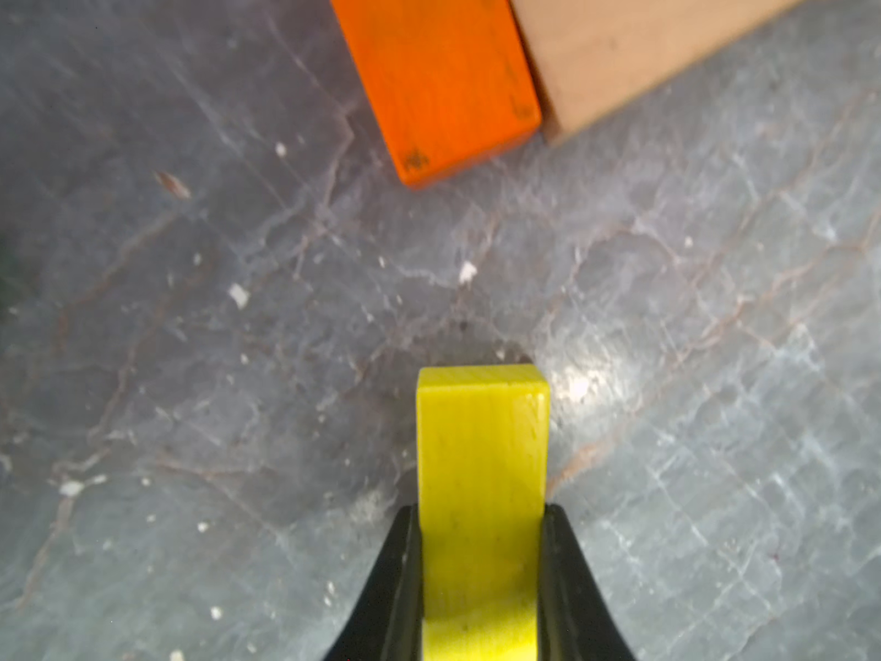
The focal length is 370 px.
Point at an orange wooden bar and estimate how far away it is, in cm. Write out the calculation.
Pixel: (438, 56)
Edge pixels: (368, 96), (519, 39)
Apparent span = sqrt((519 - 368)^2 + (96 - 39)^2) = 161 px
Actual span ≈ 2.8 cm
Depth = focal length * actual span / apparent span = 370 * 2.8 / 161 = 6.4 cm
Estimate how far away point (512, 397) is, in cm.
7.6
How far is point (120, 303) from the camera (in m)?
0.082
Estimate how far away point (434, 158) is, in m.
0.068
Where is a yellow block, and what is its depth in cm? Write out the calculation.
Pixel: (482, 407)
Edge pixels: (418, 512), (543, 512)
Apparent span = 543 - 418 = 125 px
Actual span ≈ 2.7 cm
Depth = focal length * actual span / apparent span = 370 * 2.7 / 125 = 8.0 cm
